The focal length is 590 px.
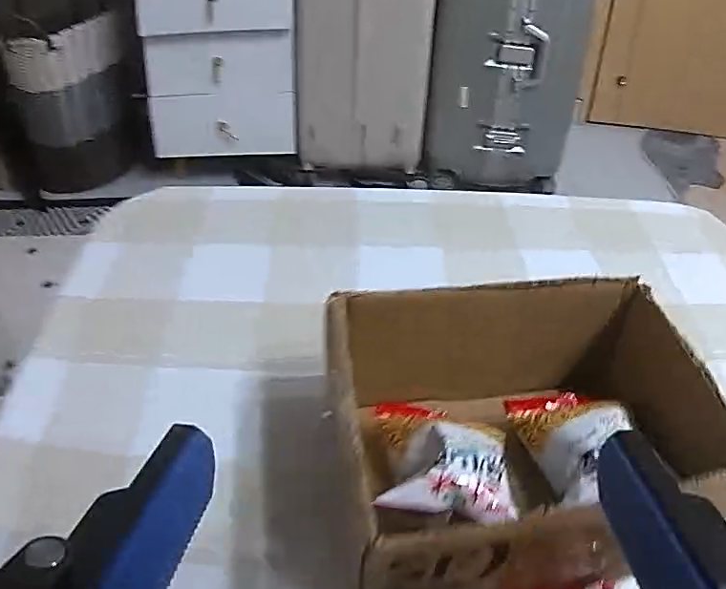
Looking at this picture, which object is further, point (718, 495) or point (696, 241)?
point (696, 241)

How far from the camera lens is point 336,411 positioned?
0.31m

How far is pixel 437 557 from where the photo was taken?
22.0cm

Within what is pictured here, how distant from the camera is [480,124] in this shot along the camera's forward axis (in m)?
1.30

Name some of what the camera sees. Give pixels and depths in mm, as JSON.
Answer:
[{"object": "open cardboard box", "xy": [480, 347], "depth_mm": 360}, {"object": "checked cloth", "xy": [232, 289], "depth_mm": 485}, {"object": "table stand suitcases", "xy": [423, 31], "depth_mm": 1166}]

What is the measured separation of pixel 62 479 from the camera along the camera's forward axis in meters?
0.34

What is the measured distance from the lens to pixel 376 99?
1.27 metres

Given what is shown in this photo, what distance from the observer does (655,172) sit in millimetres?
1607

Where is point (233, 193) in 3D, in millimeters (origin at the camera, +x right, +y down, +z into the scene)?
(-136, -105, 596)

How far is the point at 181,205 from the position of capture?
22.68 inches

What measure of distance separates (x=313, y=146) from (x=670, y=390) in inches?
45.99

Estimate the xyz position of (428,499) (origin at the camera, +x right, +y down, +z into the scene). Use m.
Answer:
(0.032, 0.103, 0.281)

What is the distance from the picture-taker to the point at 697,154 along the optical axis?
68.45 inches

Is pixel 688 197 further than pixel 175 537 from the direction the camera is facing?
Yes

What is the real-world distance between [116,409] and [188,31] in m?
1.03

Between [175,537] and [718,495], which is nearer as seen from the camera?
[175,537]

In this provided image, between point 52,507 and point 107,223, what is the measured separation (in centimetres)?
31.2
